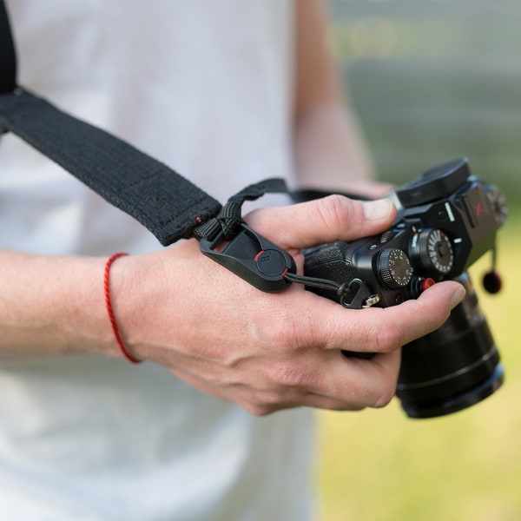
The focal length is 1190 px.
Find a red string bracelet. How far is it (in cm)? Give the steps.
Location: (111, 310)
Edges: (108, 258), (129, 361)
Size in the image = √((129 - 108)² + (361 - 258)²) = 105 px
True size ≈ 5.1 cm
Distance = focal length · true size / size in the image = 1190 · 5.1 / 105 = 57.8 cm
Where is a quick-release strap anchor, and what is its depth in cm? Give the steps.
Location: (247, 242)
Edges: (226, 203), (273, 292)
Size in the image = √((273 - 226)² + (292 - 203)²) = 101 px
True size ≈ 4.7 cm
Distance = focal length · true size / size in the image = 1190 · 4.7 / 101 = 55.4 cm
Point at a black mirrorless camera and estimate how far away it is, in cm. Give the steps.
Location: (418, 263)
Edges: (418, 178), (441, 414)
Size in the image = √((441 - 418)² + (414 - 178)²) = 237 px
True size ≈ 12.4 cm
Distance = focal length · true size / size in the image = 1190 · 12.4 / 237 = 62.3 cm
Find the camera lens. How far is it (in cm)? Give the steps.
Location: (450, 363)
Edges: (415, 417), (483, 314)
Size in the image = √((483 - 415)² + (417 - 314)²) = 123 px
True size ≈ 6.5 cm
Distance = focal length · true size / size in the image = 1190 · 6.5 / 123 = 62.9 cm
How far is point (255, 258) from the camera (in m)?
0.549
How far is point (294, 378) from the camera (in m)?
0.561
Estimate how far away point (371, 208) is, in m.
0.580
